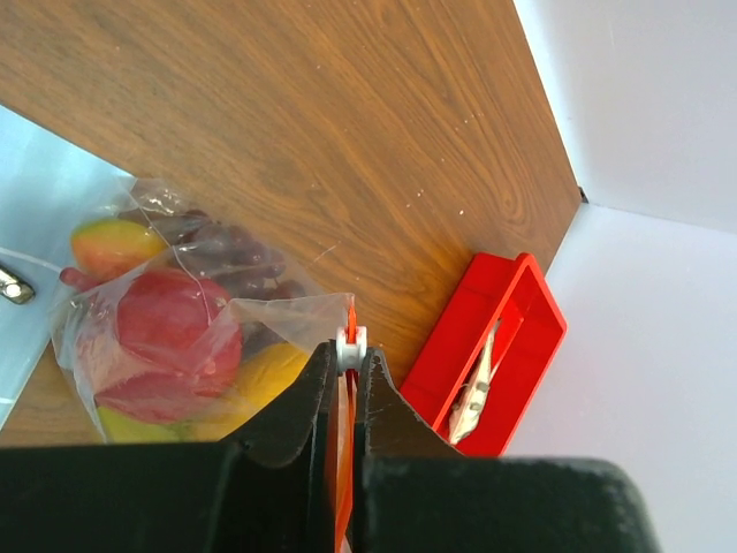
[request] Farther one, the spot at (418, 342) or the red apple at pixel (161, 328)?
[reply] The spot at (418, 342).
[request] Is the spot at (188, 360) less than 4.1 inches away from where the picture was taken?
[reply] No.
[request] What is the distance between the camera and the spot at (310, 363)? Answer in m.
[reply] About 0.120 meters.
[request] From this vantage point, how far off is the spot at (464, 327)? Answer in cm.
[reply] About 57.4 centimeters.
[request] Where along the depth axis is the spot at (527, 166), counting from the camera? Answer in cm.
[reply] About 66.1 centimeters.
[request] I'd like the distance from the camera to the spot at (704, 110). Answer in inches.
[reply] About 21.7 inches.
